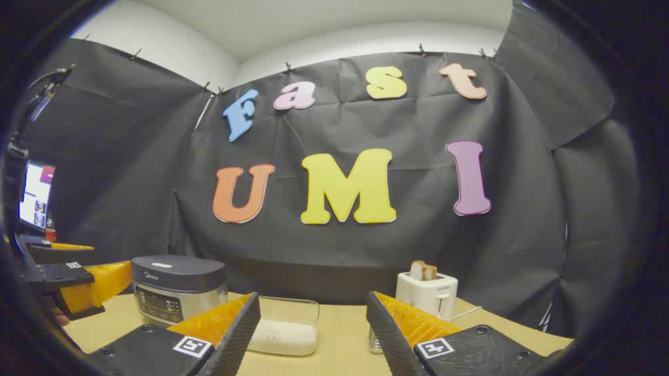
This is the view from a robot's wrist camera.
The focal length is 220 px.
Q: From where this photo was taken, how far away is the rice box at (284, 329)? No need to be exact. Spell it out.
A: Three hundred thirty-one millimetres.
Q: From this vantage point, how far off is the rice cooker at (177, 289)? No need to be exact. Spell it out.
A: Two hundred eighty-eight millimetres.
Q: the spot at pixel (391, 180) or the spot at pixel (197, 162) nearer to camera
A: The spot at pixel (391, 180).
